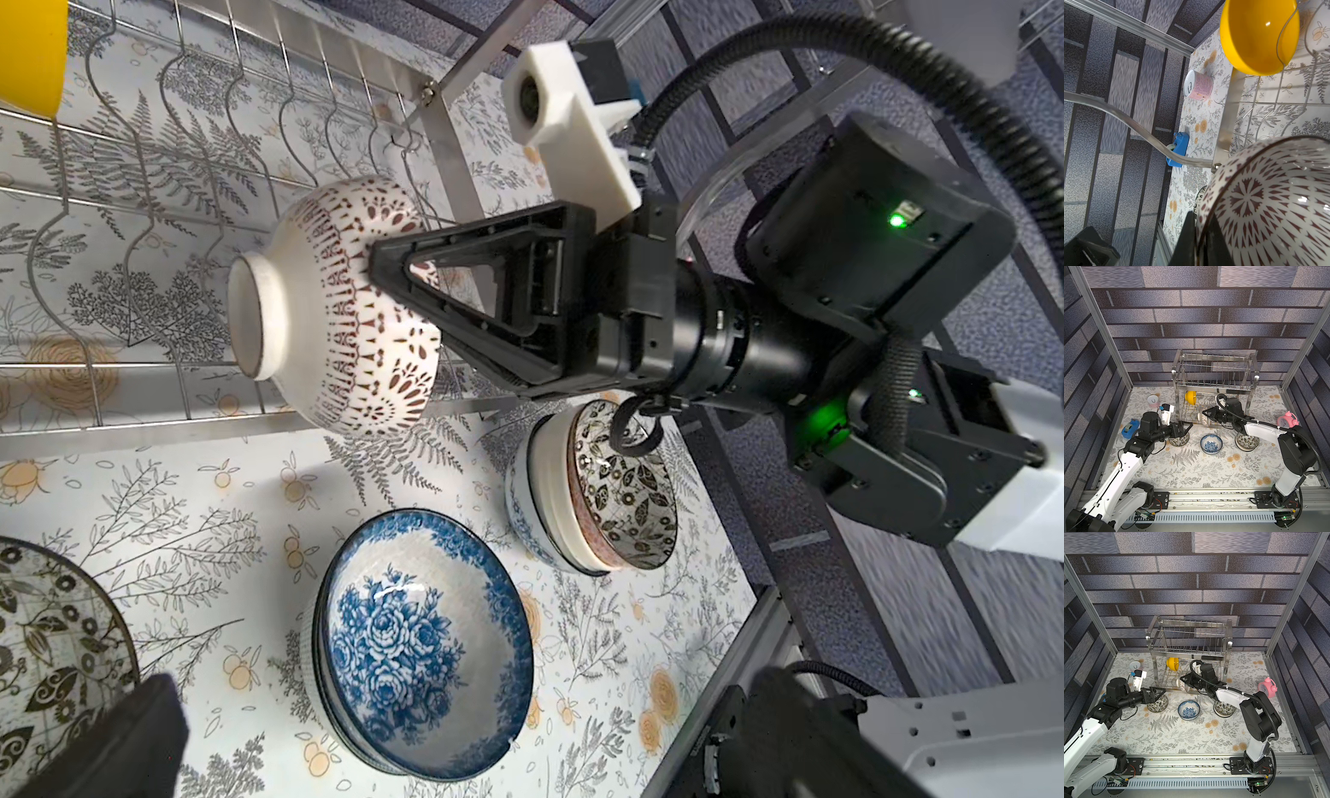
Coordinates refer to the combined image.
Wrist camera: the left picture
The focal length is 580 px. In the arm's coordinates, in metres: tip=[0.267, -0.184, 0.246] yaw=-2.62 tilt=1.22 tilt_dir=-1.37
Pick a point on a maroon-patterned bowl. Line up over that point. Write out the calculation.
Maroon-patterned bowl: at (340, 322)
Spot straight below the gripper: (94, 771)
Offset right in the picture: about 0.006 m
Offset up in the picture: about 0.127 m
Picture right, in the arm's axes = (cos(yaw), sin(yaw)) = (cos(-2.62), sin(-2.62)) = (-0.867, -0.498)
Picture up, in the arm's axes = (-sin(yaw), cos(yaw)) = (0.498, -0.867)
Move = offset right * picture right + offset up * picture up = 0.006 * (-0.867, -0.498) + 0.127 * (0.498, -0.867) = (0.058, -0.113) m
Target = tip + move = (0.267, -0.184) + (0.058, -0.113) = (0.325, -0.297) m
Distance to move = sqrt(0.058^2 + (-0.113)^2) = 0.127 m
Already lined up (within 0.02 m)? 0.127 >= 0.02, so no
